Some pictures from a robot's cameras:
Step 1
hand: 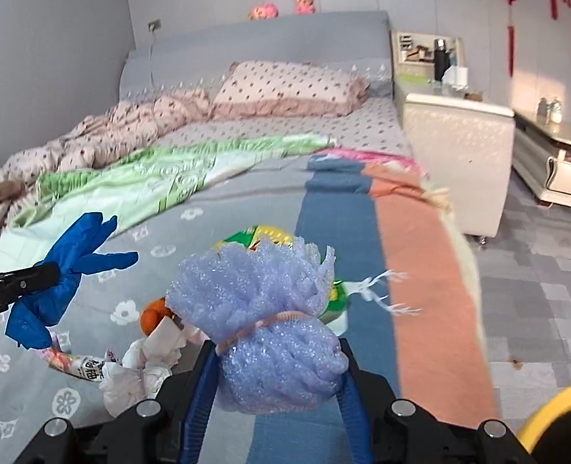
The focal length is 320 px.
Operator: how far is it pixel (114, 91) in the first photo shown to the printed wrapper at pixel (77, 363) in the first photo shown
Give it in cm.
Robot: 250.0 cm
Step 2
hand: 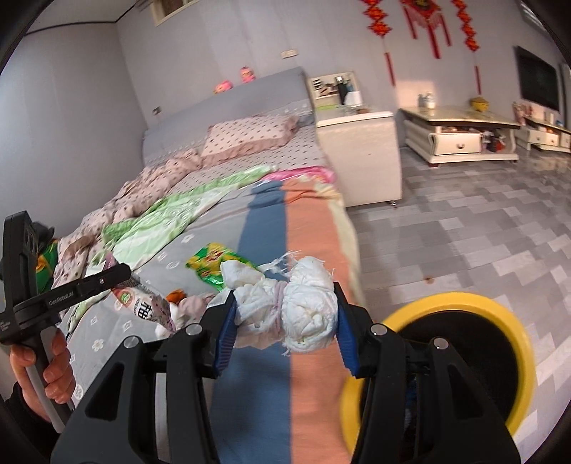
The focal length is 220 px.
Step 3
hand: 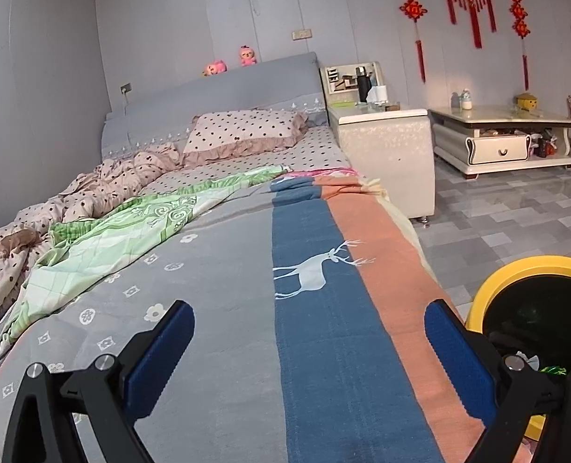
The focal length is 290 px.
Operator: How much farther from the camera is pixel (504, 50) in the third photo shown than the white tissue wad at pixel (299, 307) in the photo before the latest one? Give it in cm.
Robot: 161.6 cm
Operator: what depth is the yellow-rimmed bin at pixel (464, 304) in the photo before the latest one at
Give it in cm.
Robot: 22.0 cm
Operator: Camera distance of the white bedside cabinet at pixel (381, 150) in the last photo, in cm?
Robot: 124.9 cm
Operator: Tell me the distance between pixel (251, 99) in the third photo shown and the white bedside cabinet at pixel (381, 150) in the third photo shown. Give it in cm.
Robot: 113.6 cm
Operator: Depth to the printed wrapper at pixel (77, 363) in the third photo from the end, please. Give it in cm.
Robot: 28.7 cm
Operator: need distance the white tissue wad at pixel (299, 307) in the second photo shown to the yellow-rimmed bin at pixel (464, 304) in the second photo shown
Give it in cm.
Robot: 28.2 cm
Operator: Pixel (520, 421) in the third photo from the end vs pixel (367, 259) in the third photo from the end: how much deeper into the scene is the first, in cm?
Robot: 15.9 cm
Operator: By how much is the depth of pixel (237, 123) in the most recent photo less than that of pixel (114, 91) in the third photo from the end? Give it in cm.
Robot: 38.4 cm
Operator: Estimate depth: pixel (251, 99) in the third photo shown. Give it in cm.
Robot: 192.9 cm
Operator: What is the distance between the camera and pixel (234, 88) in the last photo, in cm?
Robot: 195.8 cm
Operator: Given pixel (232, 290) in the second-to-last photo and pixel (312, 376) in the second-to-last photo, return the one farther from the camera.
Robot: pixel (312, 376) in the second-to-last photo
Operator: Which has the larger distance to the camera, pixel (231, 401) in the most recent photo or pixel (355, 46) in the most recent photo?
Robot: pixel (355, 46) in the most recent photo
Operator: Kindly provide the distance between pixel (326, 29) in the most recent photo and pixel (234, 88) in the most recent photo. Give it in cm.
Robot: 90.1 cm
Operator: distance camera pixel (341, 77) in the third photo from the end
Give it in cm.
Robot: 154.8 cm
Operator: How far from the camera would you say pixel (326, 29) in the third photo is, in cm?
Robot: 190.0 cm
